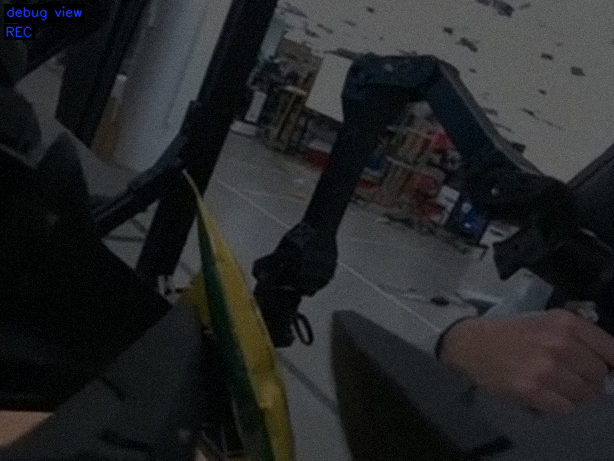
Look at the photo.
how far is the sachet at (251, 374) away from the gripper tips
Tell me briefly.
16mm from the fingertips.
